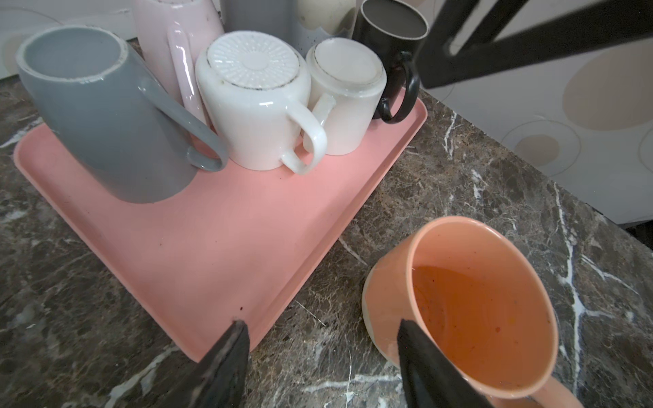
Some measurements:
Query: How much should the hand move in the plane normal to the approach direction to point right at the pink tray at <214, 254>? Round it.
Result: It's 9 centimeters left and 4 centimeters down in the gripper's frame.
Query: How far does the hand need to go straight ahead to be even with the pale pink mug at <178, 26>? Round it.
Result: 16 centimeters from the fingertips.
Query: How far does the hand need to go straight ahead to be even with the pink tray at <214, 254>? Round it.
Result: 10 centimeters from the fingertips.
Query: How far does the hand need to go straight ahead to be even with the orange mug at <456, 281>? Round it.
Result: 9 centimeters from the fingertips.
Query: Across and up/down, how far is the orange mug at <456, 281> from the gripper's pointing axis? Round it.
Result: You'd move 12 centimeters right and 6 centimeters down.
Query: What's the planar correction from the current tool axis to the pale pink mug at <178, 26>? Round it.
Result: You'd move 11 centimeters left and 12 centimeters up.
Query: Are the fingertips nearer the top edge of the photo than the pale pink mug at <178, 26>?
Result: No.
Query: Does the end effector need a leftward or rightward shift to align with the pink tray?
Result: left
